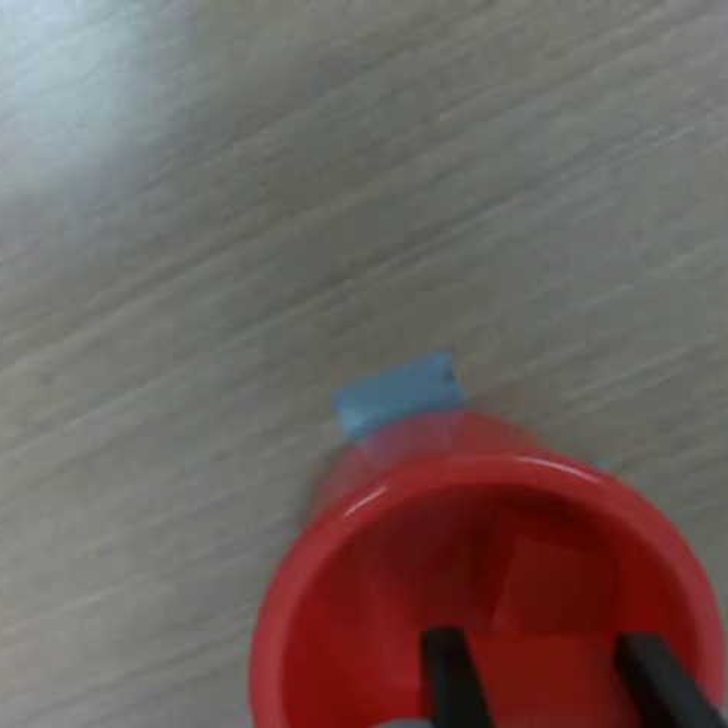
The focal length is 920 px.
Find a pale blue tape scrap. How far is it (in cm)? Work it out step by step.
Location: (396, 395)
Endpoints: (338, 416), (455, 377)
Size in the image = sqrt((455 - 338)^2 + (416 - 377)^2) = 123 px
Physical size: about 3.3 cm
Depth = focal length * physical size / size in the image = 920 * 3.3 / 123 = 24.7 cm
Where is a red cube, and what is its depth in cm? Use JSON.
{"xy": [555, 584], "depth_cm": 22.5}
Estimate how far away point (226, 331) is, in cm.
24.8
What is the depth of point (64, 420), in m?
0.251
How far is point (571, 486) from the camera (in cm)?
18.0
